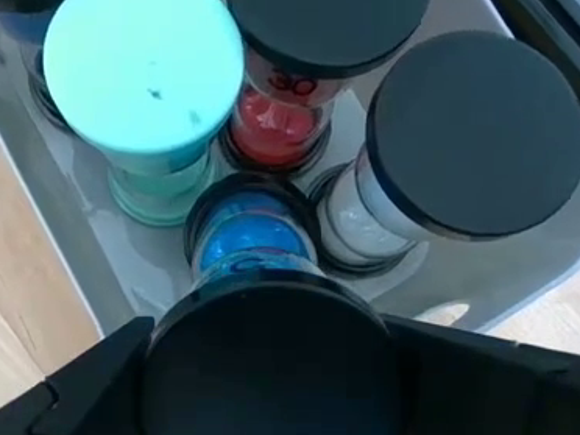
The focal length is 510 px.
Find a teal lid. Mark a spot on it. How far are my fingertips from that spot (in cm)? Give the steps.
Where the fingertips would meet: at (270, 342), depth ~ 10.9 cm
Teal lid: at (144, 42), depth ~ 11.3 cm
Ahead = object depth - fingertip depth = 11.3 - 10.9 = 0.4 cm
Right of the fingertips ~ -2.8 cm
Down from the fingertips ~ -6.6 cm
Straight-line distance = sqrt(ahead**2 + right**2 + down**2) = sqrt(0.4**2 + (-2.8)**2 + (-6.6)**2) = 7.2 cm
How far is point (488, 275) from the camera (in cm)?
15.0
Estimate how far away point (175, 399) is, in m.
0.087
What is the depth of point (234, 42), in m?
0.114
